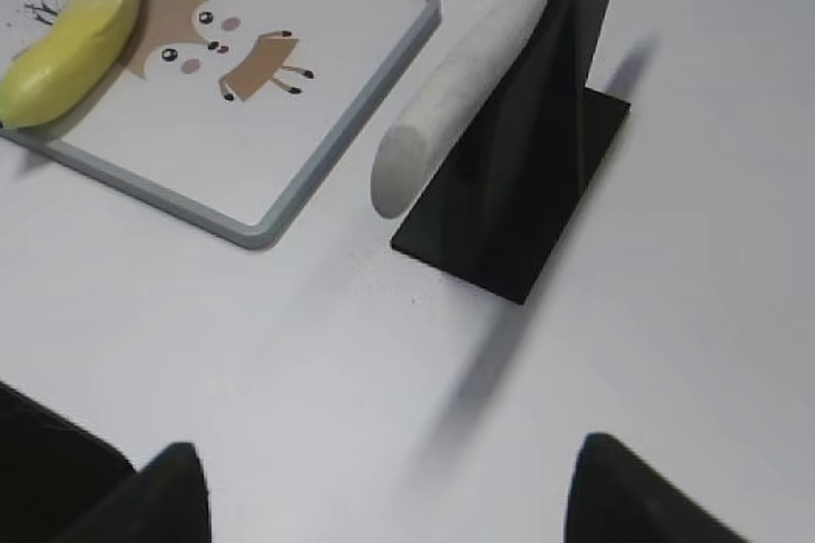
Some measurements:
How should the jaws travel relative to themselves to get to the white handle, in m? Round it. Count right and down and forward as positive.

[0.02, -0.04, 0.16]

